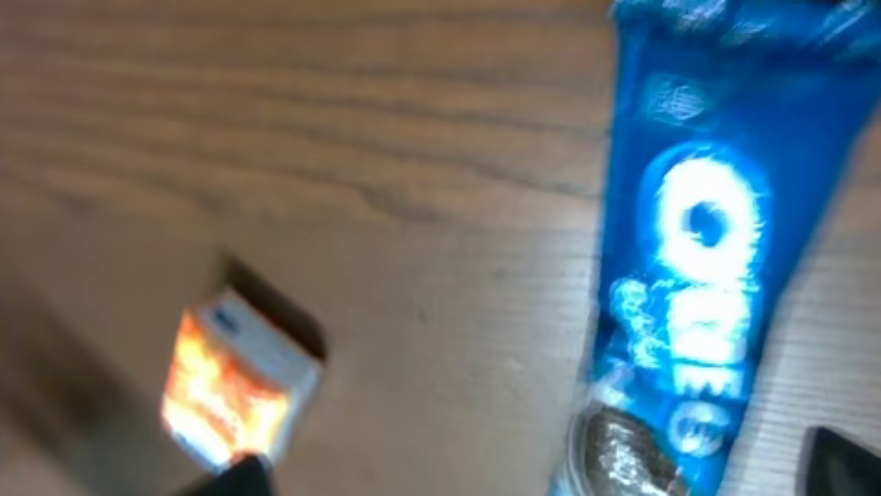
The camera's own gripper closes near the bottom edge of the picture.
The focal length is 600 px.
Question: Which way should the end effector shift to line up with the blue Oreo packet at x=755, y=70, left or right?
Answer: right

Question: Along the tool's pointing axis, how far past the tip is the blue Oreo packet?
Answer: 61 mm

